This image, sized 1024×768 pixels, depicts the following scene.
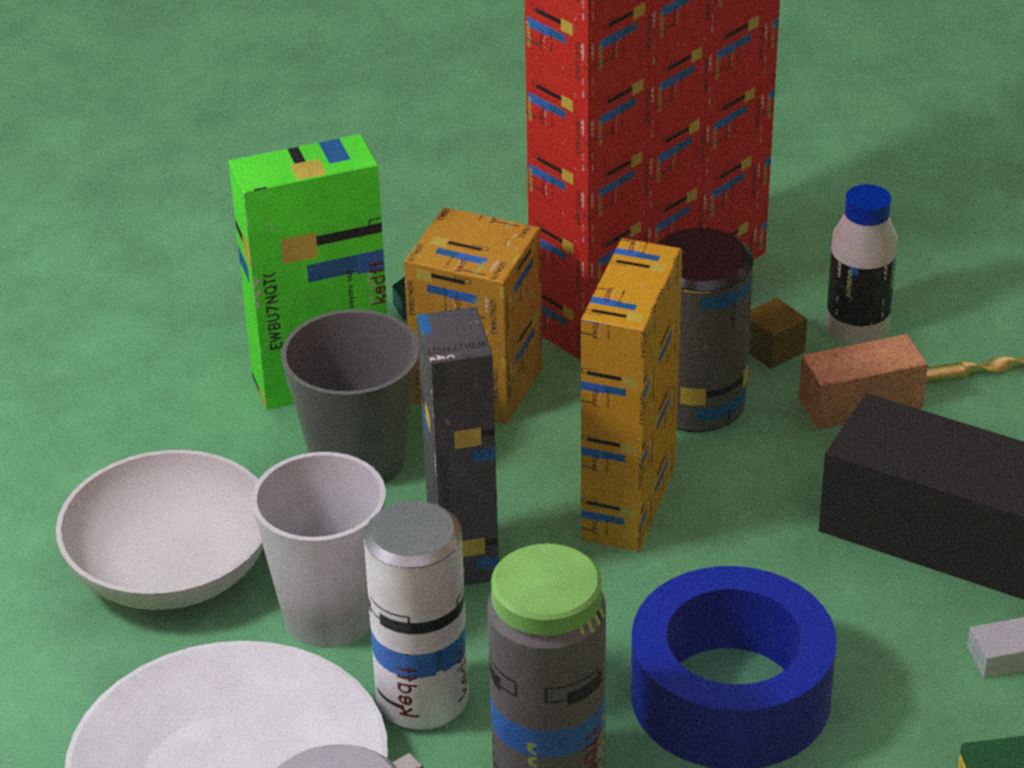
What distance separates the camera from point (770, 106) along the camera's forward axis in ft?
5.42

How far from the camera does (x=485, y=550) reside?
145.5 cm

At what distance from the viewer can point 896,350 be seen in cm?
158.1

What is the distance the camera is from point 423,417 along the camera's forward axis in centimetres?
143.6

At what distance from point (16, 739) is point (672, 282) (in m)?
0.46

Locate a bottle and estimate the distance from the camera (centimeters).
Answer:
[862,267], 161.0 centimeters

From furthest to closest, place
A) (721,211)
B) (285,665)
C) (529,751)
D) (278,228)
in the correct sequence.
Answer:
(721,211)
(278,228)
(285,665)
(529,751)

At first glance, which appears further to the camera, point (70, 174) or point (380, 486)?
point (70, 174)

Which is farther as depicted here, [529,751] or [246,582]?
[246,582]

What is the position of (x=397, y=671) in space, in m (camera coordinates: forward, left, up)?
(1.347, 0.064, -0.160)

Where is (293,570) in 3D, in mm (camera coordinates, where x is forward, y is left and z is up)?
(1385, 125, -107)

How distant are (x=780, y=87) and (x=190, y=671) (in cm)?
76.1

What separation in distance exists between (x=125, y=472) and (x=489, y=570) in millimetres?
238

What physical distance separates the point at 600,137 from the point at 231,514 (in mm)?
331

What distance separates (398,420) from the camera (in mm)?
1513

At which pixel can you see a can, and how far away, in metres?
(712, 327), 1.521 metres

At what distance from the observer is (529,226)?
1563 mm

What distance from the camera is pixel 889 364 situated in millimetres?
1570

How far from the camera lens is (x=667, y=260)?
1.44m
